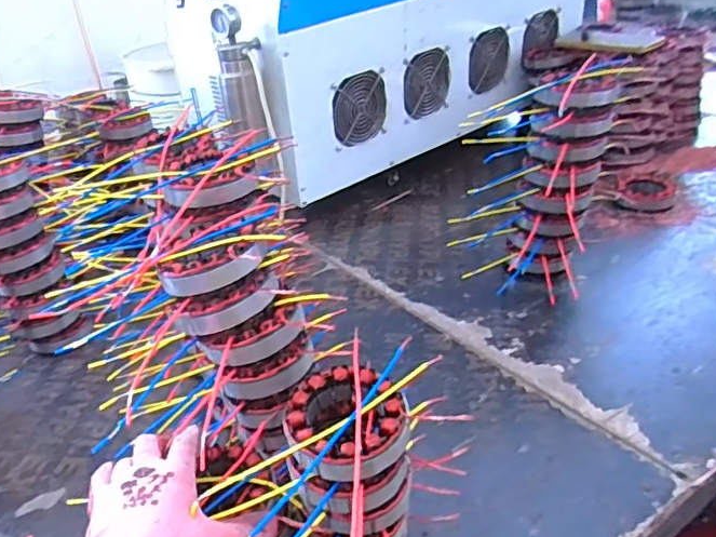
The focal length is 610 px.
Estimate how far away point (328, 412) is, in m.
0.410
